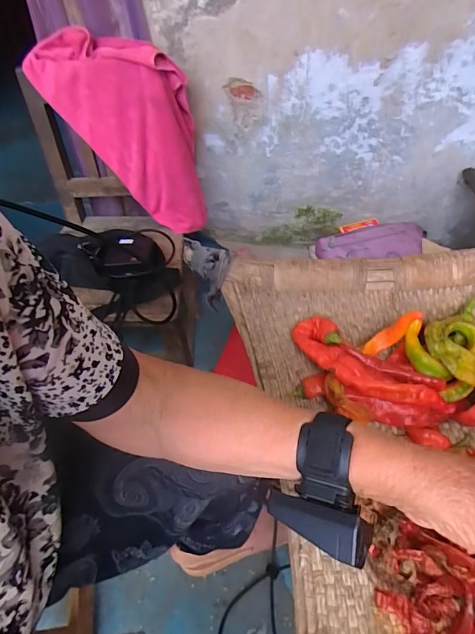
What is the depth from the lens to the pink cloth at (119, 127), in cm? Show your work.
Edges: (36, 43), (203, 227)
True span parallel to the image plane ≈ 49.8 cm
Apparent span = √((203 - 36)² + (227 - 43)²) = 248 px
Focal length ≈ 390 px
Depth = focal length × true span / apparent span = 390 × 49.8 / 248 = 78.3 cm
